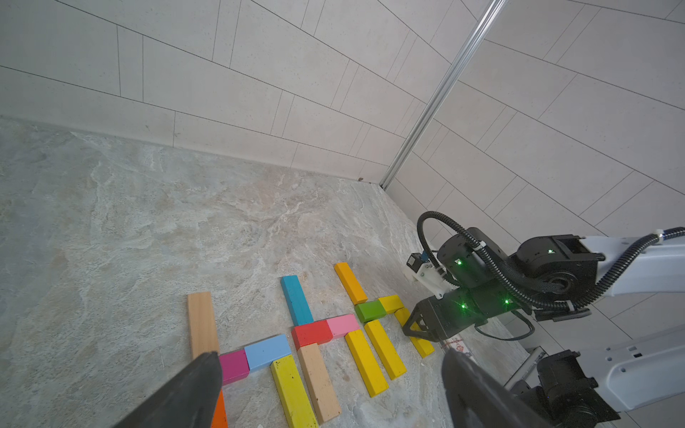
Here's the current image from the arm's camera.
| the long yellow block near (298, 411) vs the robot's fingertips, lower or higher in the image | lower |
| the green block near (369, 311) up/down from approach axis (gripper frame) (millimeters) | 257 down |
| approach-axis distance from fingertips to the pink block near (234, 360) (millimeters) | 132 |
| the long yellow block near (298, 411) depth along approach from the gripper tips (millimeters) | 100 |
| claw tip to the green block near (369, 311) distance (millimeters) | 384 |
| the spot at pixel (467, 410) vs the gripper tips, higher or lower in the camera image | lower |
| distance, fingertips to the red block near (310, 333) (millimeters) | 296 |
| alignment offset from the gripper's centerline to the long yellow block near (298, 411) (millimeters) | 41 to the left, 230 down |
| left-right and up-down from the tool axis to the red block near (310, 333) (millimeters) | 34 to the left, 219 down |
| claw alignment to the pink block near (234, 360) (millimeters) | 123 to the left, 187 down |
